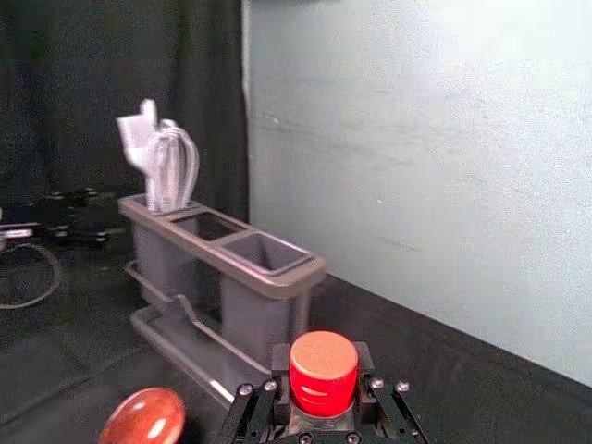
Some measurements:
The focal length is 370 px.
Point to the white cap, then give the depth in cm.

can't see any white cap

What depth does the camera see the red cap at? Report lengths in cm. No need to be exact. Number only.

12

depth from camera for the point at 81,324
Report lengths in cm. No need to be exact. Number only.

44

